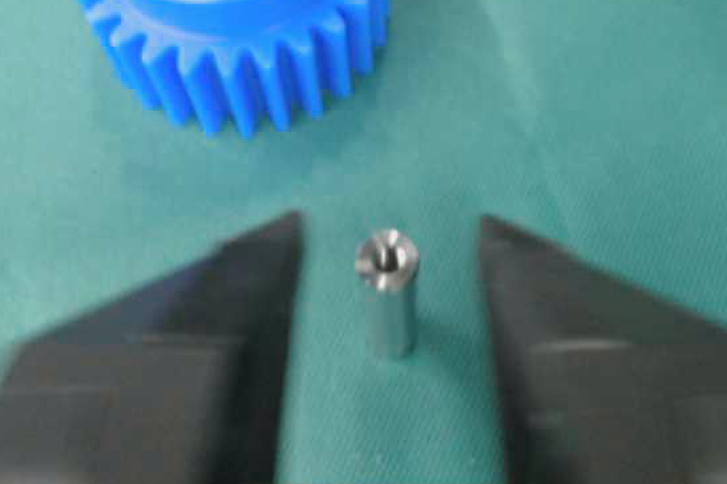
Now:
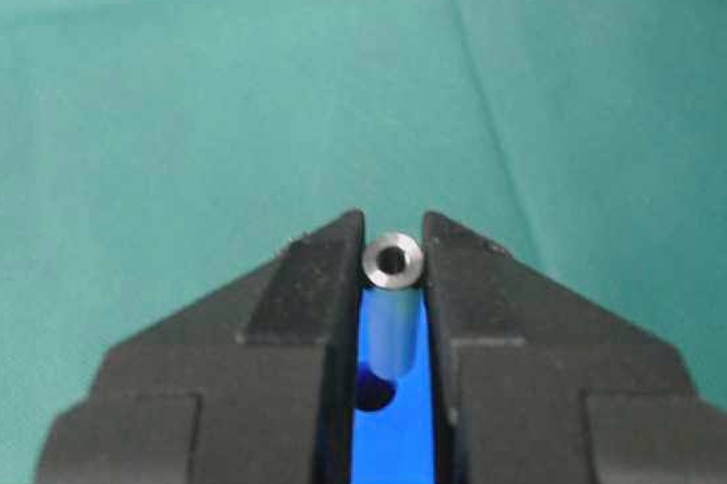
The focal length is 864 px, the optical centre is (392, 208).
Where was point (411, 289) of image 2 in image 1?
moved
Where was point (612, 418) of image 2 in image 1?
on the gripper
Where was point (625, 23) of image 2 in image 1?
out of view
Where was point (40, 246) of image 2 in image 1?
out of view
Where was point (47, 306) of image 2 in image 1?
out of view
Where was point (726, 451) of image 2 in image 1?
on the gripper
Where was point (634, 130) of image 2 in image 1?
out of view
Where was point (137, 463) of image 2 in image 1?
on the gripper
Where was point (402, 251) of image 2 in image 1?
moved
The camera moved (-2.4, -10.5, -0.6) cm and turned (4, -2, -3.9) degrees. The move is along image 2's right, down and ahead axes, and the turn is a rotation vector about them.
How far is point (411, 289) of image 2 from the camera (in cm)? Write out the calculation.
Same point in image 1: it moved, so can't triangulate
Depth ≈ 13.7 cm
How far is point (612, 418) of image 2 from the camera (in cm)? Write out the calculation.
Same point in image 1: it moves with the camera, so can't triangulate
Depth ≈ 8.2 cm
